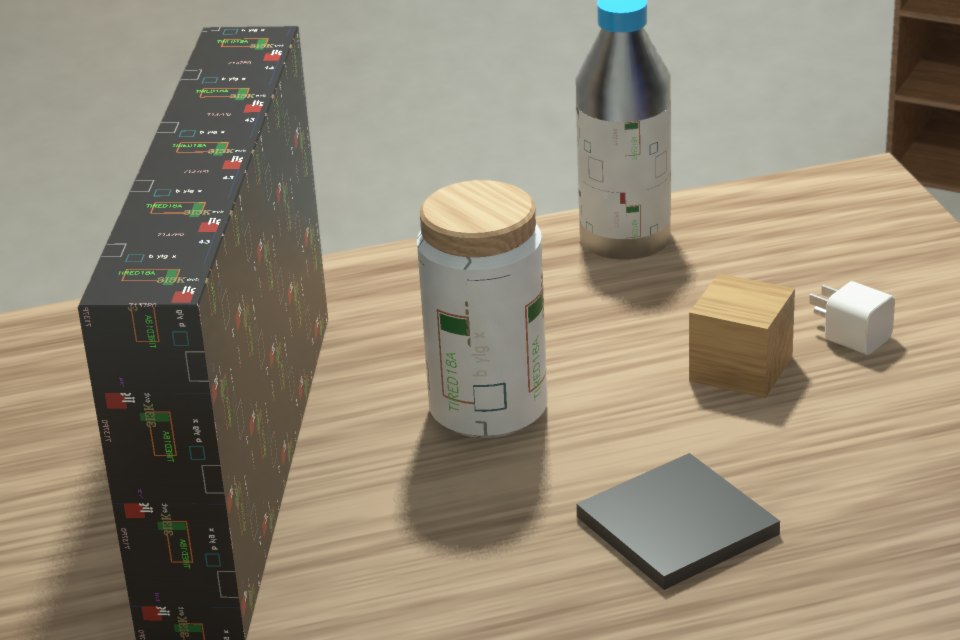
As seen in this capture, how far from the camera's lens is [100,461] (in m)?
1.180

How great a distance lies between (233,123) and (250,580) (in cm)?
23.5

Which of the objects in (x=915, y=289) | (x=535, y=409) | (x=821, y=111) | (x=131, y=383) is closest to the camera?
(x=131, y=383)

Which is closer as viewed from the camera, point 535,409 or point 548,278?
point 535,409

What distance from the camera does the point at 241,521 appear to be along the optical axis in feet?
3.385

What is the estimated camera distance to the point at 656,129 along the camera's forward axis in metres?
1.300

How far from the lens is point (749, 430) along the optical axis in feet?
3.856

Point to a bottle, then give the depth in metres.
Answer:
[624,137], 1.295 metres

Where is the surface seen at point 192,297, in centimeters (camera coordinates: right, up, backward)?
(-12.9, 1.0, -94.3)

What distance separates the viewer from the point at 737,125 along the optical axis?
341.6 cm

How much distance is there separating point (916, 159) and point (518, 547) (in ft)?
7.546

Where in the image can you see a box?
(209, 334)

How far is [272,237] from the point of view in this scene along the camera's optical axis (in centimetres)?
111.3

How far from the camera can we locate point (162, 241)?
988 millimetres

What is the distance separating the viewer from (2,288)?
3086mm

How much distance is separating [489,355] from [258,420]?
5.56 inches

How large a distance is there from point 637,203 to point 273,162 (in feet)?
0.957

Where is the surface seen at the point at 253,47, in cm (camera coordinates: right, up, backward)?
(-12.6, 15.1, -117.0)

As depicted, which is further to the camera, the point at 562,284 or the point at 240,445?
the point at 562,284
